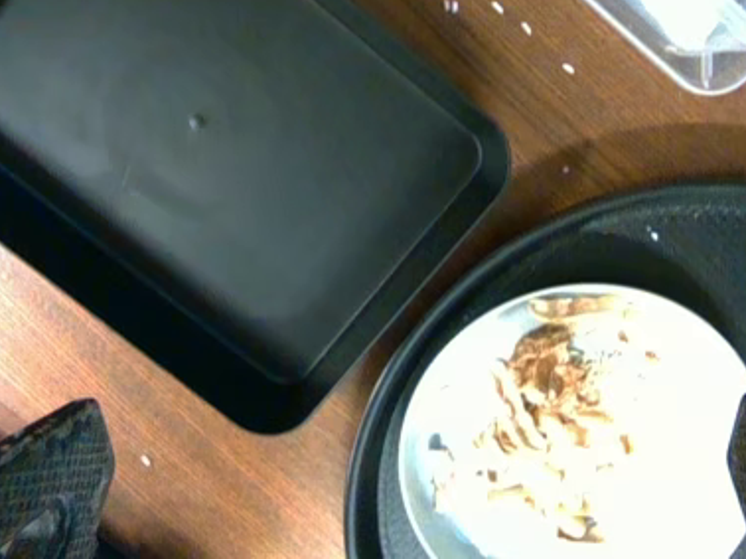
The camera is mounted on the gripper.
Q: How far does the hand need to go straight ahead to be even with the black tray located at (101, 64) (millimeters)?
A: approx. 249 millimeters
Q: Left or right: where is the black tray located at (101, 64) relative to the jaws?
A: left
